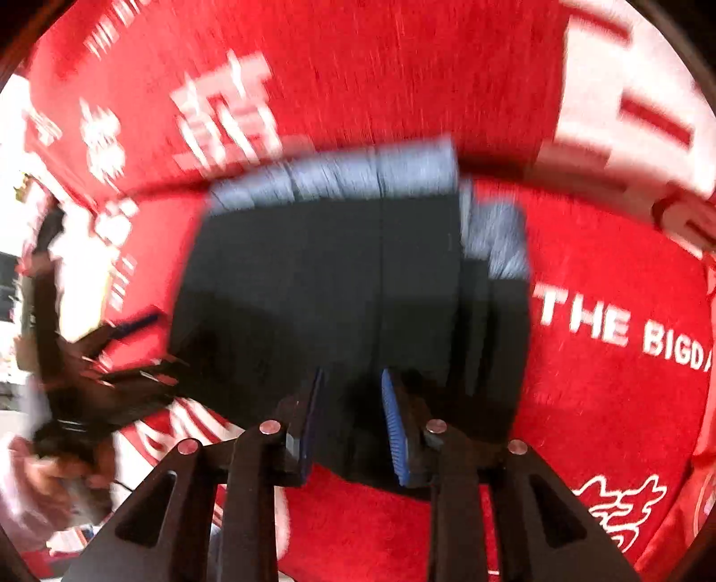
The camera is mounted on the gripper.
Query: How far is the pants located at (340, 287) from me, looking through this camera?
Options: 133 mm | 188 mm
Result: 188 mm
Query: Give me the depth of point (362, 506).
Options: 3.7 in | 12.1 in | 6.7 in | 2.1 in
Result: 6.7 in
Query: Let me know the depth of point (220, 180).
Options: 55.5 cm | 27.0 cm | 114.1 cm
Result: 27.0 cm
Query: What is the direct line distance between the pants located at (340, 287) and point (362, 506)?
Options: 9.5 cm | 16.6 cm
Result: 16.6 cm
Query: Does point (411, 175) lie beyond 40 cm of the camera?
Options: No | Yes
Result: No
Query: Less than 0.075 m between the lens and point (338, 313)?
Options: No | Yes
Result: No
